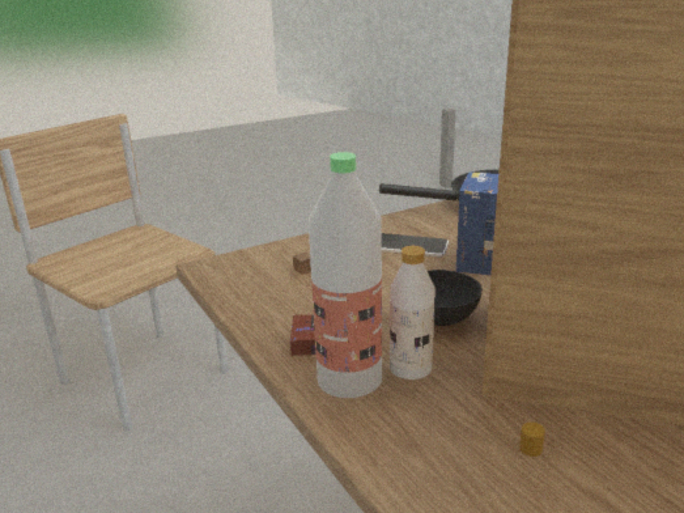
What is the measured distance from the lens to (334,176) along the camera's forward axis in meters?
0.77

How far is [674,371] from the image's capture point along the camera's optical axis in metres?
0.76

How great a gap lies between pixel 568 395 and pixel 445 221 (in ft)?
2.07

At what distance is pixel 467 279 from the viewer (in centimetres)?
104.9

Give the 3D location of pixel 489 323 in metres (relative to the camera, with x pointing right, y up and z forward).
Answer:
(0.184, -0.083, 0.809)

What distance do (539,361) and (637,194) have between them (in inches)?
9.48

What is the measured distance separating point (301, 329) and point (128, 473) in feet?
3.98

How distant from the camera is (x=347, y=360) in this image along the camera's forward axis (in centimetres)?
83.5

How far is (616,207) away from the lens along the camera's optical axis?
0.70m

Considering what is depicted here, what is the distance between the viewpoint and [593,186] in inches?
27.44

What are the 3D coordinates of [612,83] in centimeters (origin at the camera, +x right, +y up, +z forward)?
(27.2, 17.4, 64.9)

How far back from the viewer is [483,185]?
3.711 ft

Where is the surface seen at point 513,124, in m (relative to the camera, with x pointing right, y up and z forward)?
(0.183, 0.140, 0.696)

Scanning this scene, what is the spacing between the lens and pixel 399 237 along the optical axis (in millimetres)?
1301

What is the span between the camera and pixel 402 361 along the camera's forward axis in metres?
0.88
